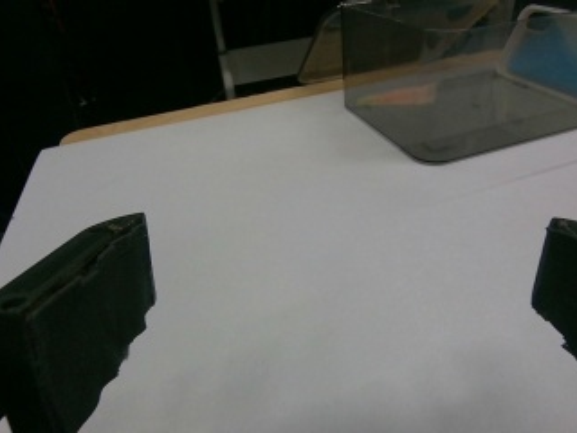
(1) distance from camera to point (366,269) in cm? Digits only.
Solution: 22.1
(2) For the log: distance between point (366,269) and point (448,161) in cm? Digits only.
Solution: 14.0
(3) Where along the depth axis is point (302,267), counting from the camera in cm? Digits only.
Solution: 22.9
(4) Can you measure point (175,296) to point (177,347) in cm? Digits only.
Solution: 3.5
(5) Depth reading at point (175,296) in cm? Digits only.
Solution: 22.0
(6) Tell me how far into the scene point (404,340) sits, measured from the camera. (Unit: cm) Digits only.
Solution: 18.2
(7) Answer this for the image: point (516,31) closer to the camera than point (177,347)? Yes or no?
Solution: no
